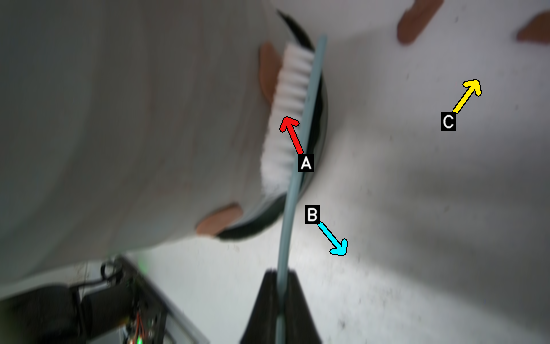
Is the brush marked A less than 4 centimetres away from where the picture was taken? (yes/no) No
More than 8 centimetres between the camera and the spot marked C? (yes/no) Yes
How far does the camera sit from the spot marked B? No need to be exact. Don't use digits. Fifteen centimetres
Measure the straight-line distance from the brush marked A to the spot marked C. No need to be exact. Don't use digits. Twelve centimetres
